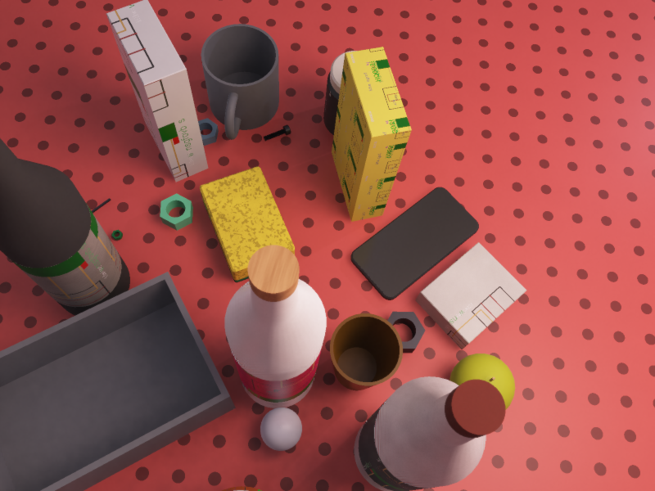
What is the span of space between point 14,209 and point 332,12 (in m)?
0.516

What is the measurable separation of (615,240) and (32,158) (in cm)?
66.7

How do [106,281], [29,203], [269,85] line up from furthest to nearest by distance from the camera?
[269,85] → [106,281] → [29,203]

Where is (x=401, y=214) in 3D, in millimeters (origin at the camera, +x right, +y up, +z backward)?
(83, 34, -720)

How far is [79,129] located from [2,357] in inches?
11.43

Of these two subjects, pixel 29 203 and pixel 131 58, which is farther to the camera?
pixel 131 58

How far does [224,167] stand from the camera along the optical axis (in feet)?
2.418

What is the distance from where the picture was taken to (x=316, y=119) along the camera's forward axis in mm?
769

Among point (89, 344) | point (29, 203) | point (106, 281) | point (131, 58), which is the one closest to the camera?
point (29, 203)

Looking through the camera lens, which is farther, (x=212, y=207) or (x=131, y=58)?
(x=212, y=207)

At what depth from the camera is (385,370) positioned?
2.019 feet

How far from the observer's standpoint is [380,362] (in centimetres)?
64.4

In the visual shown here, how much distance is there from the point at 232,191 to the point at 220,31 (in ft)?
0.589

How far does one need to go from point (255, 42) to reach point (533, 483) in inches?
21.69

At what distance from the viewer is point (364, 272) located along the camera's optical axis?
691 mm

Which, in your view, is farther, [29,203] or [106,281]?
[106,281]

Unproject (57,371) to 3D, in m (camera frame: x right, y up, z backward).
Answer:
(-0.267, -0.125, -0.636)

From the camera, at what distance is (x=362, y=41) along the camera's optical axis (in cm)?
81.7

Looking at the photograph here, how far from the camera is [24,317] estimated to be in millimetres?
658

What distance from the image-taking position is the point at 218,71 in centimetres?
75.9

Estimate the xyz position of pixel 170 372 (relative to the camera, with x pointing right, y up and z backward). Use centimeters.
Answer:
(-15.7, -12.7, -64.3)

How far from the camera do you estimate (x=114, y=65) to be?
0.780 meters

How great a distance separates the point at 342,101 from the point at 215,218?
178mm
